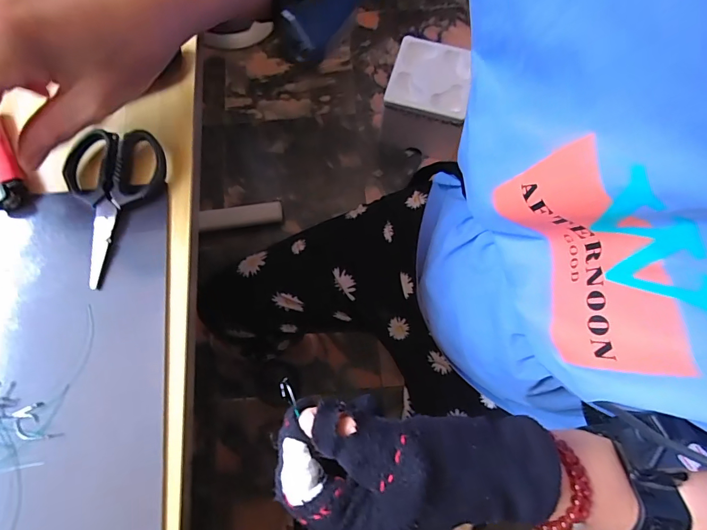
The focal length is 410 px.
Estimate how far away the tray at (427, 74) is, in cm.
106.7
